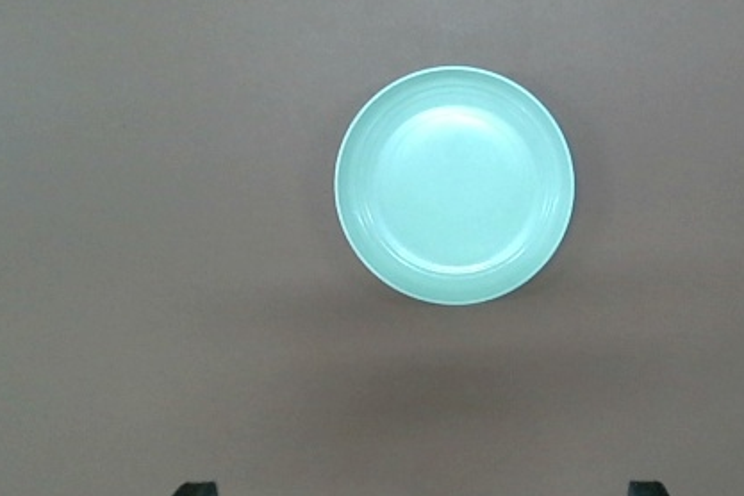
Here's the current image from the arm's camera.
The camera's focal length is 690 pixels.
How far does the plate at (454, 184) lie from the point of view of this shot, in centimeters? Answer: around 59.0 centimeters
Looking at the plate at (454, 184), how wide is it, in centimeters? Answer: around 19.6 centimeters
